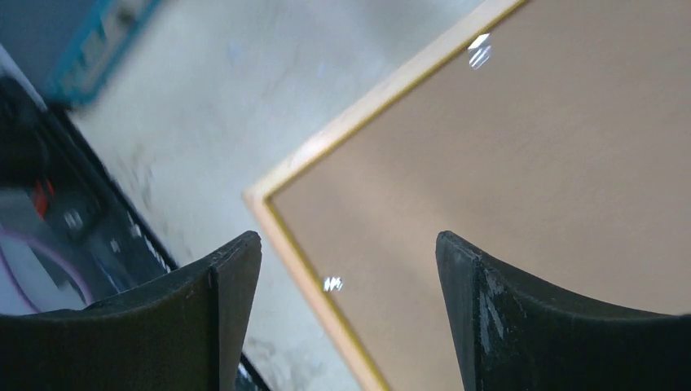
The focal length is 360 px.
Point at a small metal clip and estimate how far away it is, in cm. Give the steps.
Location: (481, 48)
Opposite edges: (478, 37), (481, 65)
Apparent span = sqrt((481 - 478)^2 + (65 - 37)^2) = 28 px
True span ≈ 2.0 cm
Distance from the camera = focal length * true span / apparent span = 360 * 2.0 / 28 = 25.7 cm
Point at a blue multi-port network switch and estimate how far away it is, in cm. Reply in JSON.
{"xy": [65, 38], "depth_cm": 30.7}
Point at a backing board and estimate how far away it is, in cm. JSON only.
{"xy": [524, 155], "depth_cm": 24.2}
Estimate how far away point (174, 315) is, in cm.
7.7
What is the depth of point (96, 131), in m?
0.358
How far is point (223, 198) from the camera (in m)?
0.318
